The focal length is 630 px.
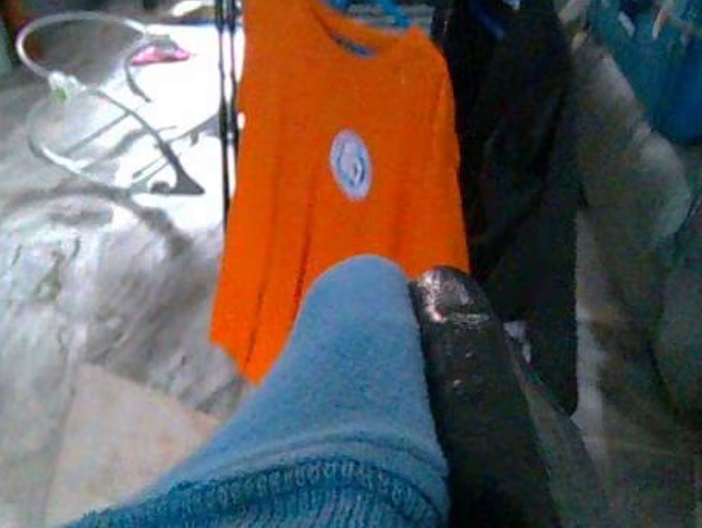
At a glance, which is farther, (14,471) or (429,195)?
(14,471)

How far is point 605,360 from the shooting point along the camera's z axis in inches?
45.41

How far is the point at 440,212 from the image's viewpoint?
65.3 cm

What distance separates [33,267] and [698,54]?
1353mm

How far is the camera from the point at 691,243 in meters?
0.916

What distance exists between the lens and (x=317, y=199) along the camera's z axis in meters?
0.740

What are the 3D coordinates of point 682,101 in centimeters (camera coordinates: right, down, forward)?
(48.8, -23.9, 91.7)

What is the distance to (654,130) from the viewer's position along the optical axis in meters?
1.012

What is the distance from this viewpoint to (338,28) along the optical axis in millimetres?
644

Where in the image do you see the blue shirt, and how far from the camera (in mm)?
(310,467), 64 mm

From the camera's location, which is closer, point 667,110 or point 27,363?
point 667,110

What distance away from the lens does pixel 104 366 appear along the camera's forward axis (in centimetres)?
117.3

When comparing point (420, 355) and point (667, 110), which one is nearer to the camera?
point (420, 355)

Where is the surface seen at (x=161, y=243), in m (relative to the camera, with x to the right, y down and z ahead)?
(-0.444, -0.048, 1.470)

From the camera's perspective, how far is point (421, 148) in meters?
0.642

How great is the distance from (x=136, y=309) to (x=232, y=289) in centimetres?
49.2

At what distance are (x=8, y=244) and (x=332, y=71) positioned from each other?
1130mm

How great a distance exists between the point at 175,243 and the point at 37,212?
16.20 inches
